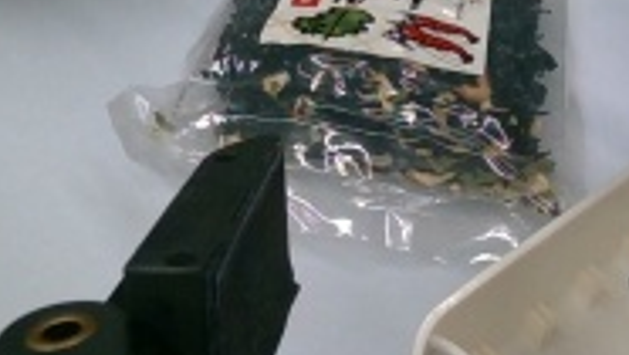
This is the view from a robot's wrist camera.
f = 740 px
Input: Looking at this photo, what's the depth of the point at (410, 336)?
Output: 259 mm
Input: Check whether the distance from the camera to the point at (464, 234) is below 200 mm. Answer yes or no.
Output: No
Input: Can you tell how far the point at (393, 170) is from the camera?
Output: 288 mm
